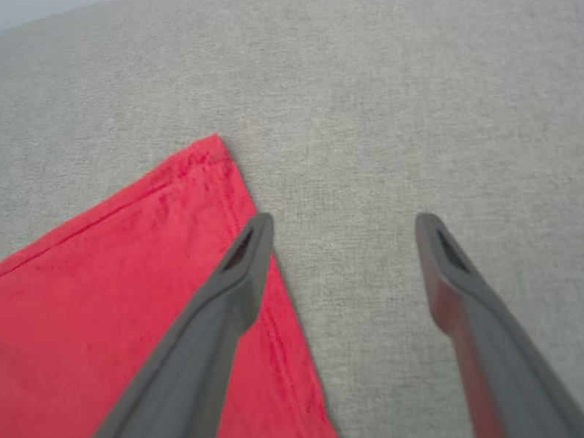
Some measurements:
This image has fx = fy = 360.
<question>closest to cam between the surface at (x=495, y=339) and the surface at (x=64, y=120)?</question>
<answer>It looks like the surface at (x=495, y=339) is nearer.</answer>
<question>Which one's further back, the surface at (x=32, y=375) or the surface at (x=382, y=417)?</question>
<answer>The surface at (x=32, y=375) is more distant.</answer>
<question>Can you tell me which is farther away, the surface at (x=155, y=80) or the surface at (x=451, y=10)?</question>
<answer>It would be the surface at (x=155, y=80).</answer>
